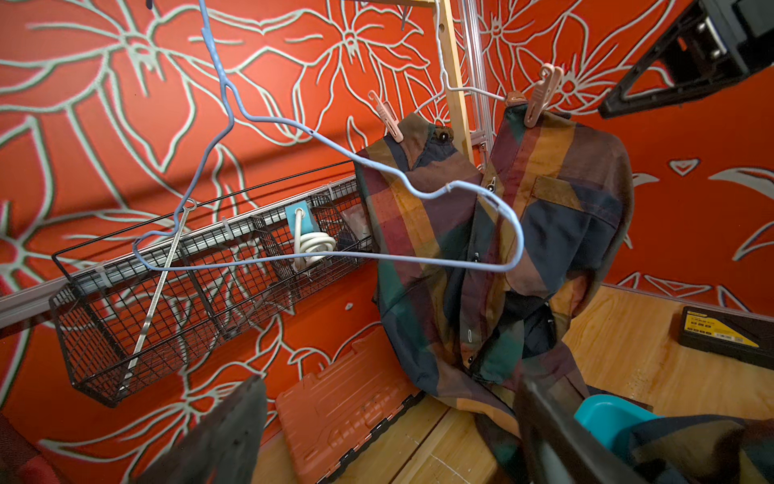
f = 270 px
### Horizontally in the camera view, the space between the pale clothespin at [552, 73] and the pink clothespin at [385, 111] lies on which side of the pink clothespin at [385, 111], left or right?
right

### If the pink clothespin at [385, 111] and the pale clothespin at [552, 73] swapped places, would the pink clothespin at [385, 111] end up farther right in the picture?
yes

